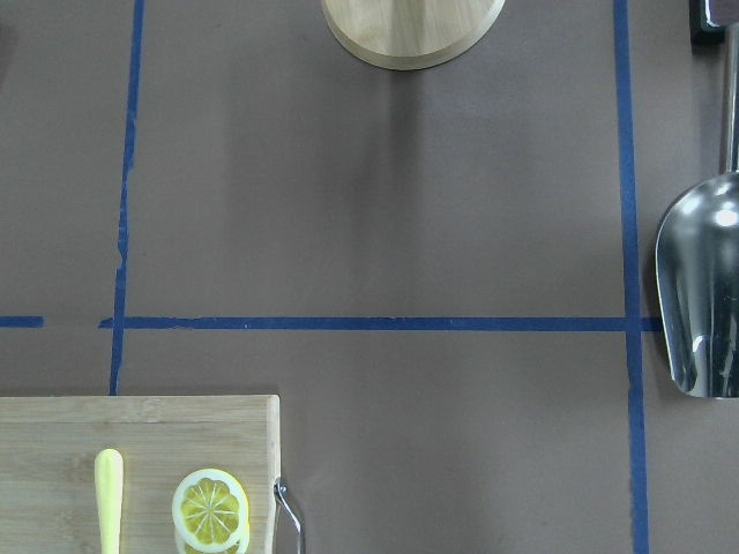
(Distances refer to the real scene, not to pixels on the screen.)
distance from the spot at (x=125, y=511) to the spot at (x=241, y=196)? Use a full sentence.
The segment joining the spot at (x=125, y=511) and the spot at (x=241, y=196) has a length of 26.3 cm.

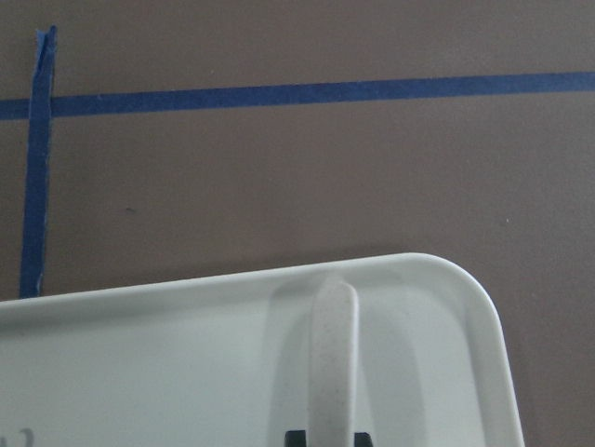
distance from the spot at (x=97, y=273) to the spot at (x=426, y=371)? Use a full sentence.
The segment joining the spot at (x=97, y=273) and the spot at (x=426, y=371) has a length of 14.2 cm.

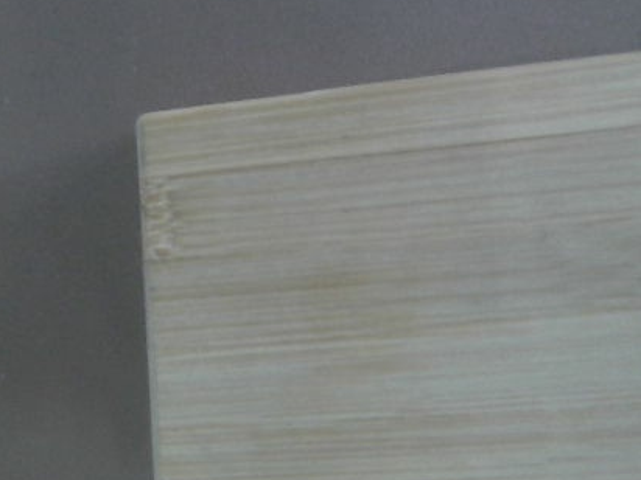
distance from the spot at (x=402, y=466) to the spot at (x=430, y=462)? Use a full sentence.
The segment joining the spot at (x=402, y=466) and the spot at (x=430, y=462) has a length of 0.7 cm.

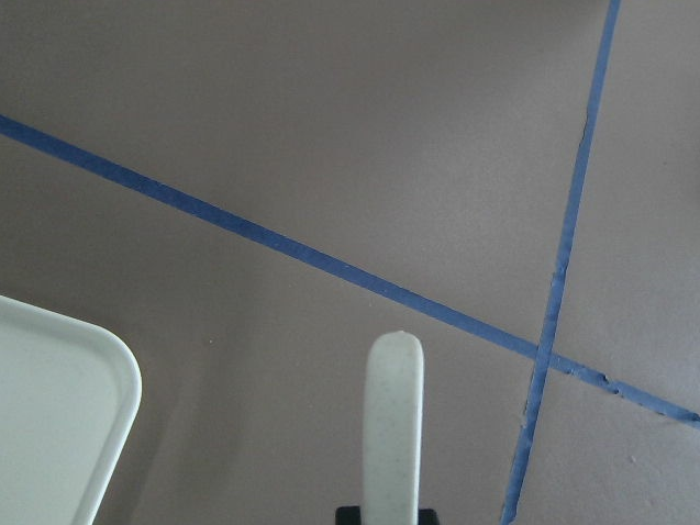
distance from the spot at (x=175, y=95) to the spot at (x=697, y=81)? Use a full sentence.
The segment joining the spot at (x=175, y=95) and the spot at (x=697, y=81) has a length of 42.4 cm.

